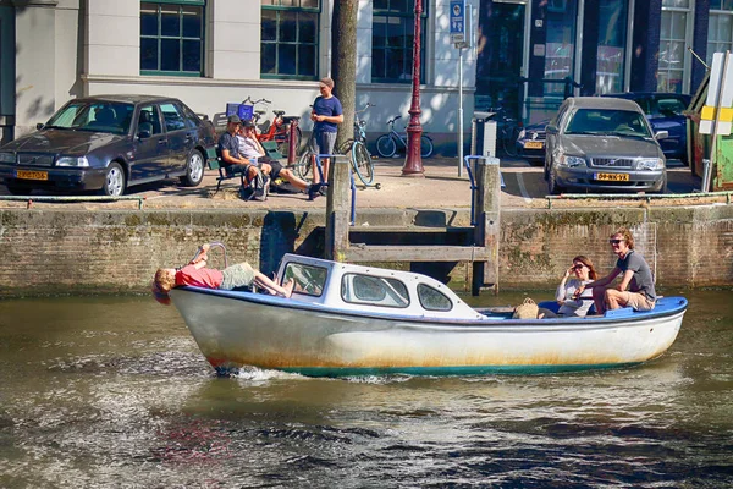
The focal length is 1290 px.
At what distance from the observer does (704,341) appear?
16188 millimetres

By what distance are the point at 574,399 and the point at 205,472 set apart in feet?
14.7

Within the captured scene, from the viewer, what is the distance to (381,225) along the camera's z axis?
17672 mm

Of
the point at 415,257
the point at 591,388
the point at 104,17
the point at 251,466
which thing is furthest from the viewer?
the point at 104,17

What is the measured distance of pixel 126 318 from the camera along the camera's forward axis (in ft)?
53.8

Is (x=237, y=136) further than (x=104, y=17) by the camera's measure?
No

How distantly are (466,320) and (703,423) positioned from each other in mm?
2678

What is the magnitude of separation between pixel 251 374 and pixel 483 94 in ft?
54.8

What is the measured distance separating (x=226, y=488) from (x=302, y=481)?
63 centimetres

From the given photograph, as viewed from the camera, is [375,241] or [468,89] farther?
[468,89]

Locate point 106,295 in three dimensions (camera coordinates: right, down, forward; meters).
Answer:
(-3.50, 0.68, 17.34)

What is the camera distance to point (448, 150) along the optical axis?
27.0 meters

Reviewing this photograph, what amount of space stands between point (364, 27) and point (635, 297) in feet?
44.2

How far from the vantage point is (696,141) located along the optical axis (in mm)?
21516

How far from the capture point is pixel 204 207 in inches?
709

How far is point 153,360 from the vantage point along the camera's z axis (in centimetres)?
1448

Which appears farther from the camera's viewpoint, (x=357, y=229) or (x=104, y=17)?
(x=104, y=17)

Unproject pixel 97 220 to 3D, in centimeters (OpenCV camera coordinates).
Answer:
(-360, -32, 1719)

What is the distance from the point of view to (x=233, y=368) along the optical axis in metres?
13.6

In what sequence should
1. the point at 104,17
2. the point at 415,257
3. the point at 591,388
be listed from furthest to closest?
1. the point at 104,17
2. the point at 415,257
3. the point at 591,388

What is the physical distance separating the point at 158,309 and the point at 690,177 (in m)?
10.2

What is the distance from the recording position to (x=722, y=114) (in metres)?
19.8

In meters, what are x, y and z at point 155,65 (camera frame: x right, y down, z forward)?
(-4.04, -3.43, 24.62)
